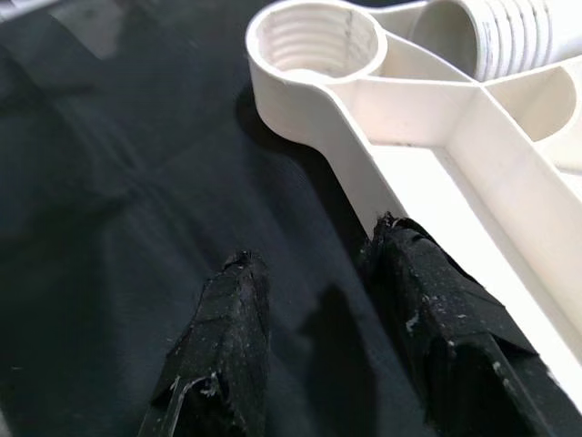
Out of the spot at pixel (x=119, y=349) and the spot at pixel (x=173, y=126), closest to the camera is the spot at pixel (x=119, y=349).
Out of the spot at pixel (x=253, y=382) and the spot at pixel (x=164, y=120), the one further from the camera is the spot at pixel (x=164, y=120).
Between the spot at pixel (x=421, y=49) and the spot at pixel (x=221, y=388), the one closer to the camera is the spot at pixel (x=221, y=388).
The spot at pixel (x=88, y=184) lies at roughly 7.1 inches from the camera.
